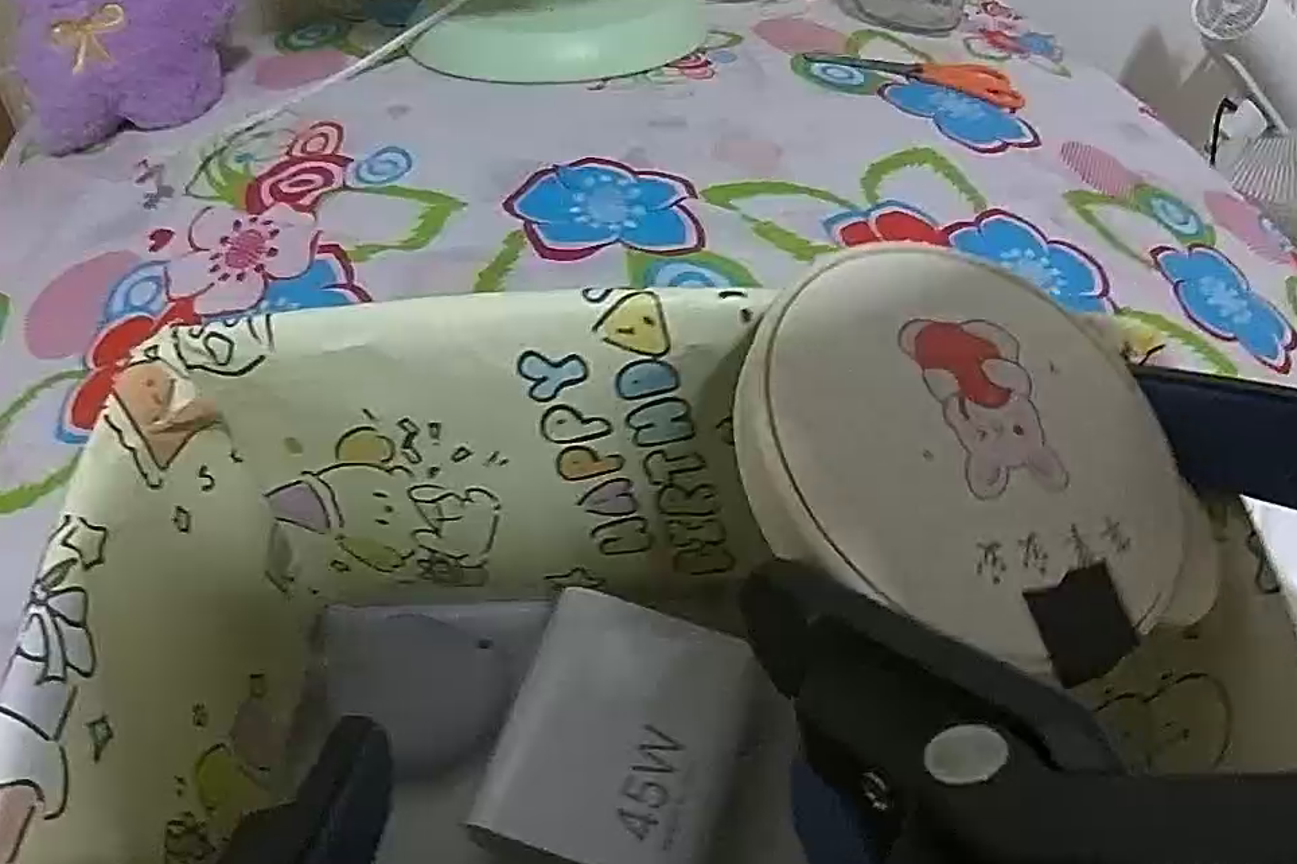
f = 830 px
- Stitching this image onto the right end of a panorama, would the round case near (938, 439) sit nearer the stitch line than the far edge?
- No.
- In a 1x2 grid whose cells are indexed by increasing x, which cell contains the round case near (938, 439), column 0 or column 1?
- Column 1.
